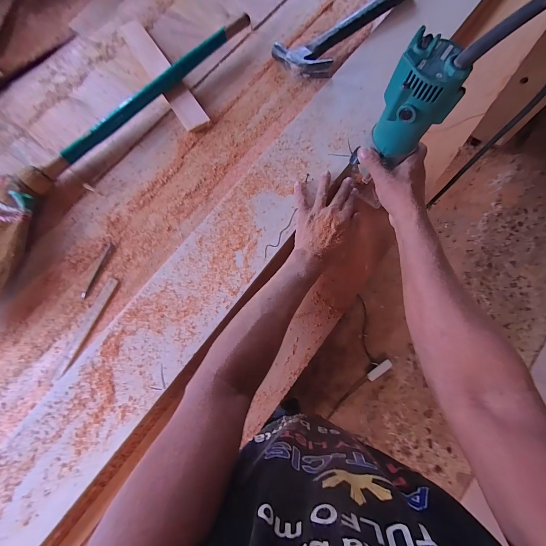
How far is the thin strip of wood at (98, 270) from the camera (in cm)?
46.1
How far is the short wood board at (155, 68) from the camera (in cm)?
55.3
